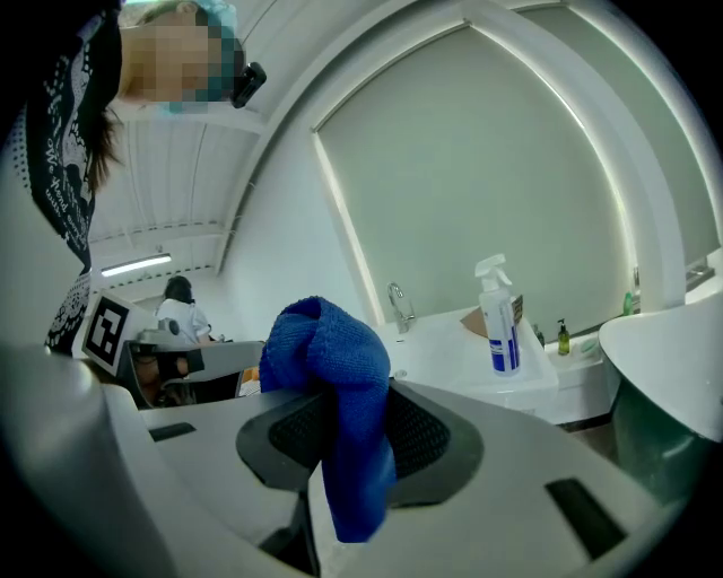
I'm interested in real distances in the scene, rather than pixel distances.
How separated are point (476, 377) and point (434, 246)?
0.763m

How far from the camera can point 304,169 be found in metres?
1.200

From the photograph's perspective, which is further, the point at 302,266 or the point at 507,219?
the point at 302,266

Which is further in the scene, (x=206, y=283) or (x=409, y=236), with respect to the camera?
(x=206, y=283)

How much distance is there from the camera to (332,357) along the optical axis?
3.13 inches

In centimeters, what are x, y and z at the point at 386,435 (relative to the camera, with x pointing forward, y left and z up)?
(8.7, -1.5, -8.8)

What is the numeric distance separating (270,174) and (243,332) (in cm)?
301.1

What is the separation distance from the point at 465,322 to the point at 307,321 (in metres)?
0.686

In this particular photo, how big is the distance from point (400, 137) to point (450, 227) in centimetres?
68.1

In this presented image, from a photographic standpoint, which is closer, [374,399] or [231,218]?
[374,399]

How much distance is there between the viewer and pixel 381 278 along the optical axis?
3.762 feet

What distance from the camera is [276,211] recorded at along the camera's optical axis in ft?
5.021

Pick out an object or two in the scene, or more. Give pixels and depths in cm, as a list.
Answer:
- blue cloth (333, 374): 7.8 cm

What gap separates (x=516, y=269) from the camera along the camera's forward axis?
681mm

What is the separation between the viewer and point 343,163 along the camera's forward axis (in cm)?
111.9

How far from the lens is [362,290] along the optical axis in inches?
44.54

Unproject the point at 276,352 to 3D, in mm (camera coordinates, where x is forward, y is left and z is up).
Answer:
(84, 47, -32)

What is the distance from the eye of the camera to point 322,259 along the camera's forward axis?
1.250 metres
